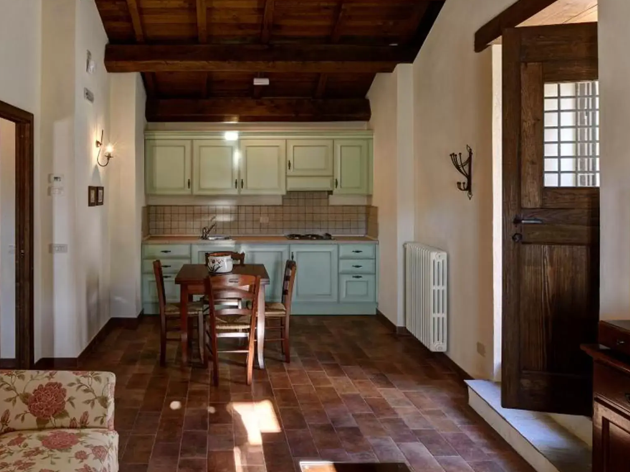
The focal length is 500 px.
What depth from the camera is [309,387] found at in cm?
390

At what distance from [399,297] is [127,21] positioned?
12.7ft

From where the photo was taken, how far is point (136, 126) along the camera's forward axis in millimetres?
5069

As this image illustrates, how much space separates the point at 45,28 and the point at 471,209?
362 cm

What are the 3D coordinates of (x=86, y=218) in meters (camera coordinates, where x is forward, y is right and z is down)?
(4.12, -2.03, -0.16)

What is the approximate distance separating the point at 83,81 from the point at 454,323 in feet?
12.1

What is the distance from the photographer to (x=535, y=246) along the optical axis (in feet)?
9.84

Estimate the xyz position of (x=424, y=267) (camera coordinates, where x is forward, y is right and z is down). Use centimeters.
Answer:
(467, 90, 25)

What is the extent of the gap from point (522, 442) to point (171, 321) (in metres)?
3.35

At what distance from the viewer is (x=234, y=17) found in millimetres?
4565

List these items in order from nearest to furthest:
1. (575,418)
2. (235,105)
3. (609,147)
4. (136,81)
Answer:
(609,147) → (575,418) → (136,81) → (235,105)

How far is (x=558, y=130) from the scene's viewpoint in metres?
3.04

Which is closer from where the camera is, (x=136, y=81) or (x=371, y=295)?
(x=136, y=81)

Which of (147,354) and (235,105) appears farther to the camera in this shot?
(235,105)

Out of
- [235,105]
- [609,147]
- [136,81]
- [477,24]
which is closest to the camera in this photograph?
[609,147]

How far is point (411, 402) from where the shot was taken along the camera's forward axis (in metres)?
3.77

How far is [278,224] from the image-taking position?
6527 mm

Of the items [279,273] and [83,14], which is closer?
[83,14]

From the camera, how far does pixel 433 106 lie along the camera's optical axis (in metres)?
4.61

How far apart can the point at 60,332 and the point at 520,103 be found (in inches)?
141

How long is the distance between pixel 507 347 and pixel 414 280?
1.93m

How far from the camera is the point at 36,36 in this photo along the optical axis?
347 centimetres

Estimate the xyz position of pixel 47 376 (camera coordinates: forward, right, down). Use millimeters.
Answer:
(2136, -1220, 636)
